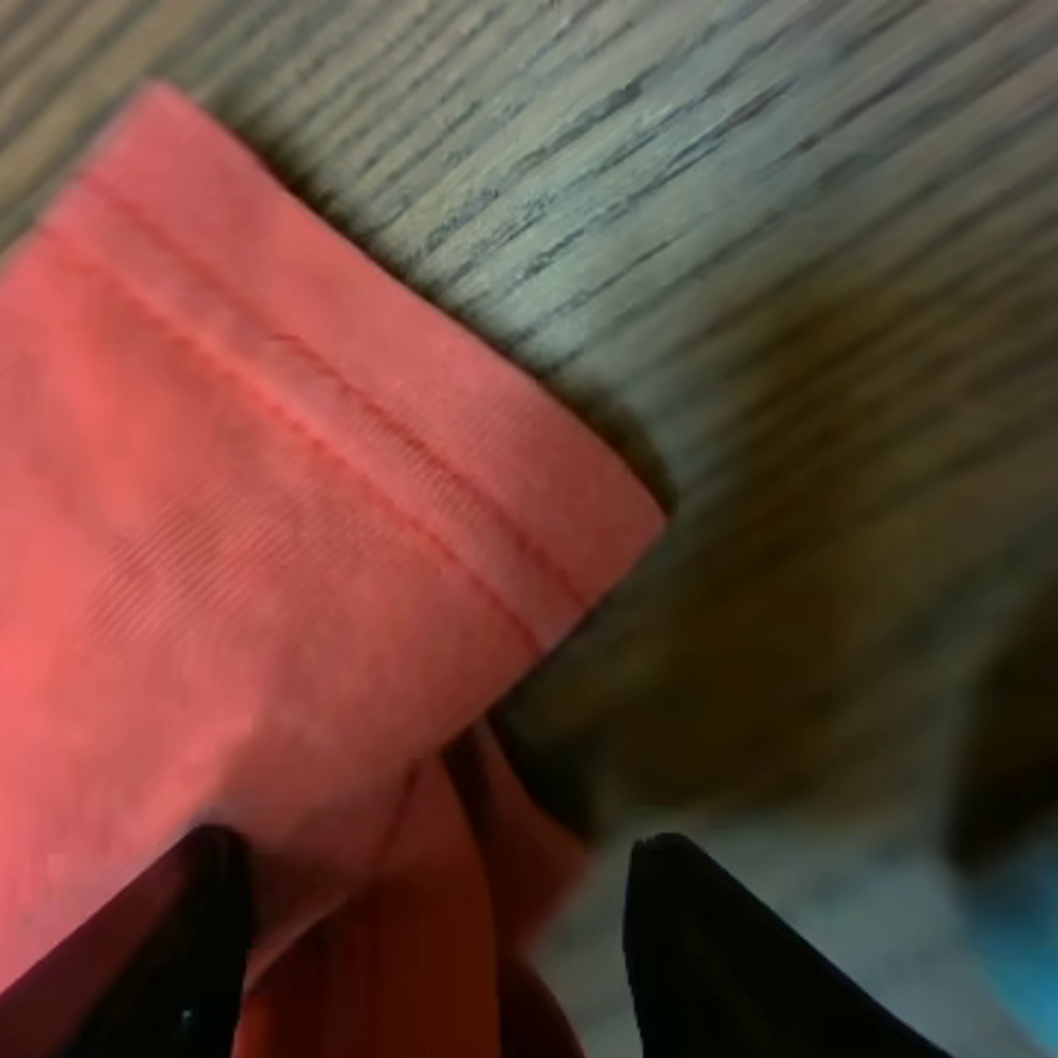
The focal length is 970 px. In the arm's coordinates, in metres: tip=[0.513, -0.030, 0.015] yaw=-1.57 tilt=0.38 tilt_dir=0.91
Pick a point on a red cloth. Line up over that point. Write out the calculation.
Red cloth: pixel (241, 531)
Going straight down, the gripper lands at: (467, 820)
Gap right in the picture ≈ -0.026 m
Gap up in the picture ≈ 0.032 m
Picture right, in the arm's axes = (cos(yaw), sin(yaw)) = (cos(-1.57), sin(-1.57)) = (0.001, -1.000)
Picture up, in the arm's axes = (-sin(yaw), cos(yaw)) = (1.000, 0.001)
Move = gap right * picture right + gap up * picture up = -0.026 * (0.001, -1.000) + 0.032 * (1.000, 0.001) = (0.032, 0.026) m
Goal = tip + move = (0.513, -0.030) + (0.032, 0.026) = (0.545, -0.004) m
Distance to move = sqrt(0.032^2 + 0.026^2) = 0.041 m
Lined up already (within 0.02 m)? 0.041 >= 0.02, so no
